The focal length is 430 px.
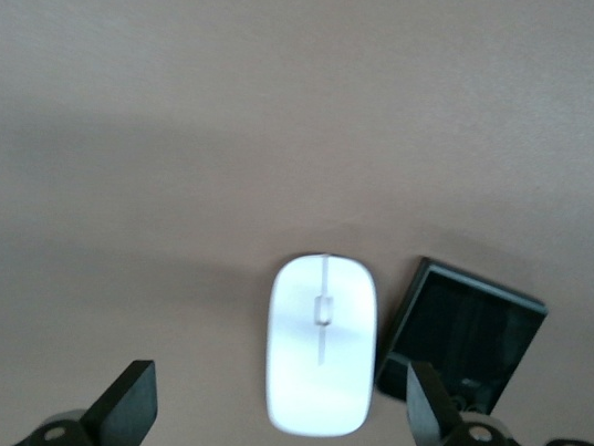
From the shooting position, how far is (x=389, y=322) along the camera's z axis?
0.245 meters

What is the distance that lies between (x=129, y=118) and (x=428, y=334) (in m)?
0.200

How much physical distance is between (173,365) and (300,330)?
86 mm

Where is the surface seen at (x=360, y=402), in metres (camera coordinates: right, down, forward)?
(0.034, 0.097, 0.231)

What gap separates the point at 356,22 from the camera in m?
0.214

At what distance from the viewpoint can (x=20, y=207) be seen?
241 mm

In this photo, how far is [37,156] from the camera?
235 millimetres

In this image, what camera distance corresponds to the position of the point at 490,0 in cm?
20.9

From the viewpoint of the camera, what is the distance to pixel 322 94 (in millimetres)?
222

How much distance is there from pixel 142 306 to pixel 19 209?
0.282 ft

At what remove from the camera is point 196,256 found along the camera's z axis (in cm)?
24.2

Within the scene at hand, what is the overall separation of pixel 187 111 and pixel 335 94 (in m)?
0.078

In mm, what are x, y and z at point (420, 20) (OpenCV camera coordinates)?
(62, -101, 212)

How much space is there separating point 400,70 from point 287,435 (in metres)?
0.221

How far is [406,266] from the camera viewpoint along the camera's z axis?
238 mm

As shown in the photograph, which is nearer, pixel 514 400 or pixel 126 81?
pixel 126 81

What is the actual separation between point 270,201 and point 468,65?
0.408 feet

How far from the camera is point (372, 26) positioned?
21.4cm

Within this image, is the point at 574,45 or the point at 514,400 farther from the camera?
the point at 514,400

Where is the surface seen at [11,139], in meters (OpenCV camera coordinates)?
(-0.154, -0.045, 0.234)
